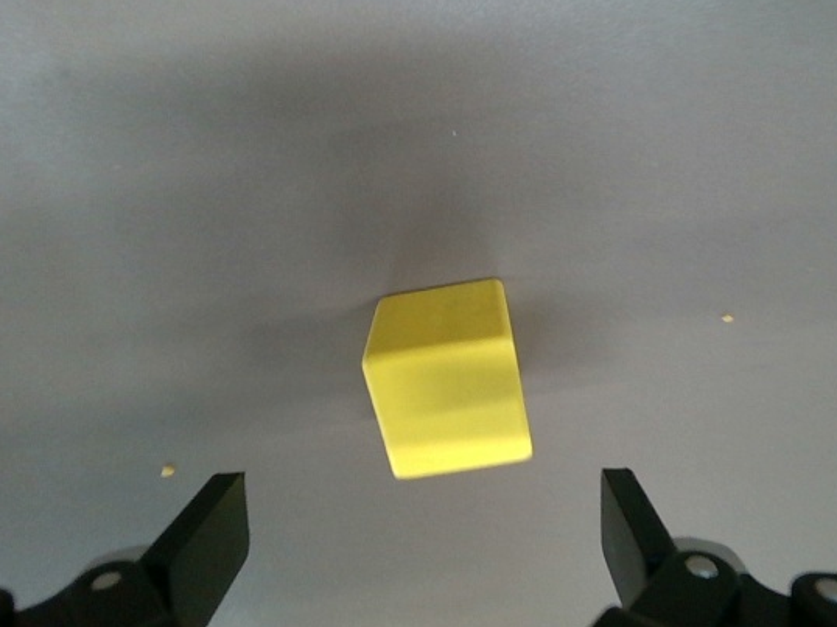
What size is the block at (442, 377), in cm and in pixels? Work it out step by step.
Physical size ≈ 6.6 cm
Endpoints: (427, 289), (458, 472)
Size in the image = √((458 - 427)² + (472 - 289)²) = 186 px
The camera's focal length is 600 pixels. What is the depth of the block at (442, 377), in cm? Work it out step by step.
Depth = focal length × physical size / size in the image = 600 × 6.6 / 186 = 21.3 cm
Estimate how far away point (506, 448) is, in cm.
20.4
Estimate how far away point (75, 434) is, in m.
0.26
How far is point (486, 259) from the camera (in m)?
0.23
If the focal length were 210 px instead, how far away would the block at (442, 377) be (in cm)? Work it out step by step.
Depth = focal length × physical size / size in the image = 210 × 6.6 / 186 = 7.5 cm
